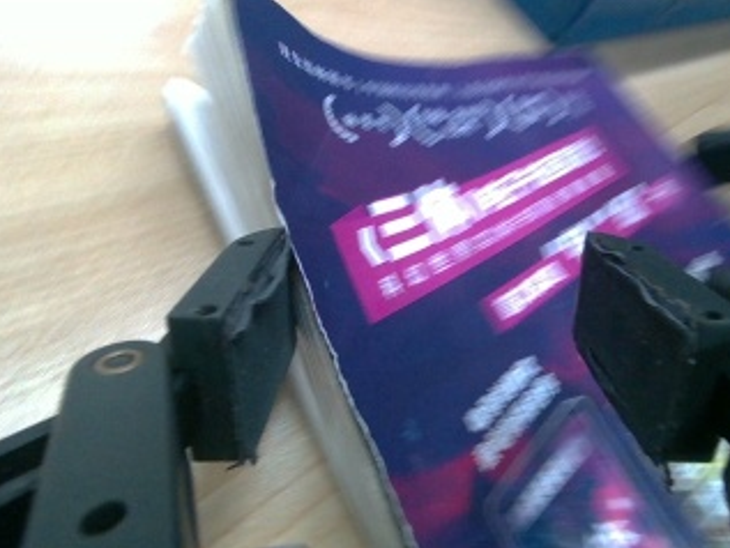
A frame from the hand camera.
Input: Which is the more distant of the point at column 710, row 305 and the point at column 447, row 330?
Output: Between the point at column 710, row 305 and the point at column 447, row 330, the one lying at greater depth is the point at column 447, row 330.
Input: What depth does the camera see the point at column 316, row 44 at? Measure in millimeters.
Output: Relative to the camera, the point at column 316, row 44 sits at a depth of 154 mm.
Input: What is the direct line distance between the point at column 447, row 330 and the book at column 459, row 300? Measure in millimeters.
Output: Measured point to point, the point at column 447, row 330 and the book at column 459, row 300 are 10 mm apart.
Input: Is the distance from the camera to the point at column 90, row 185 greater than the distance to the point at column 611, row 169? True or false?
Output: false
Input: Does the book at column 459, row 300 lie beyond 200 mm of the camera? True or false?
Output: false
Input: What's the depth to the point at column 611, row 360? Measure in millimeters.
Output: The distance from the camera to the point at column 611, row 360 is 88 mm.
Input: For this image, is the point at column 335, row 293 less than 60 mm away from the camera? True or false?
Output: false
